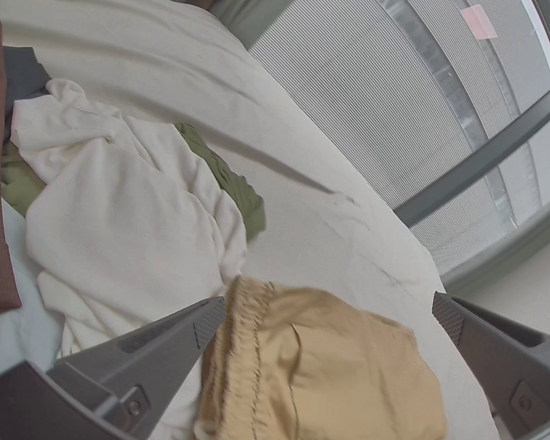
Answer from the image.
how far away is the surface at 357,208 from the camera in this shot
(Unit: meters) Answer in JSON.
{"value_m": 0.66}
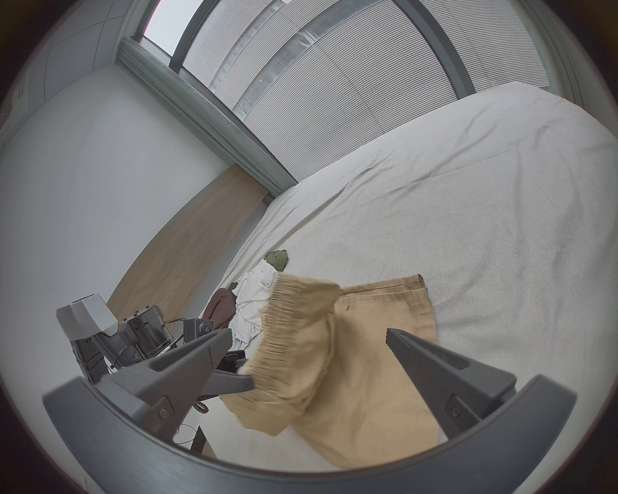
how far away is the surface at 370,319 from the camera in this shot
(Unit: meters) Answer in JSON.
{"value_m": 0.24}
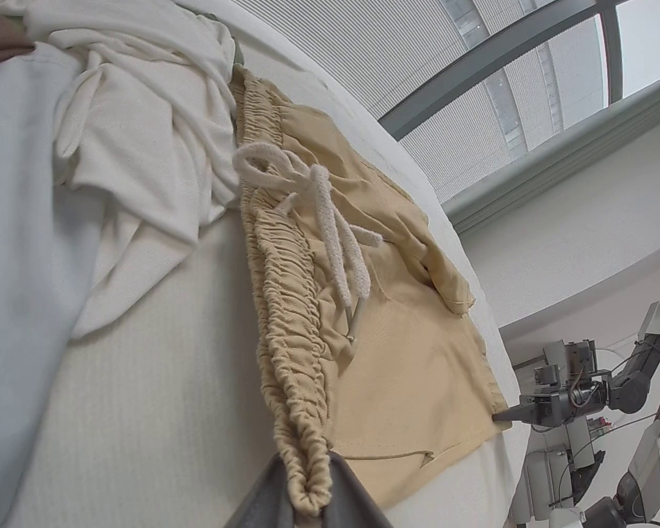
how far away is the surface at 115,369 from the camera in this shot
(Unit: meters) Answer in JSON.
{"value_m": 0.07}
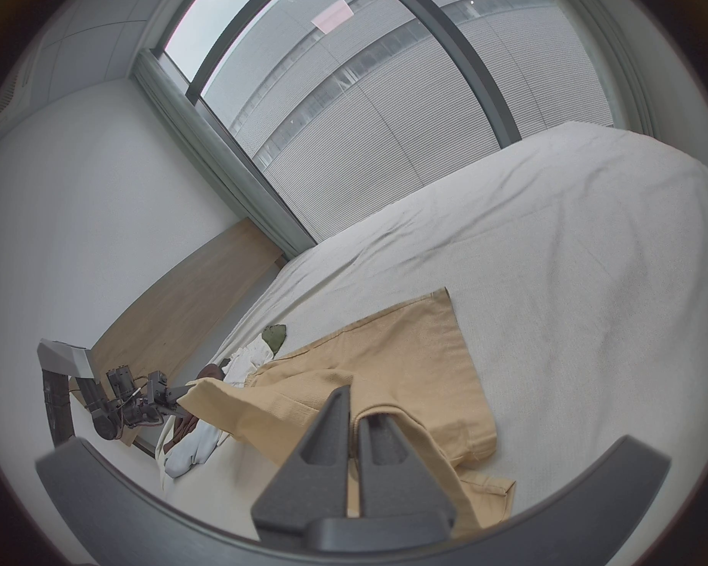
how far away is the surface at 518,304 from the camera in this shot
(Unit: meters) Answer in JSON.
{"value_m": 0.20}
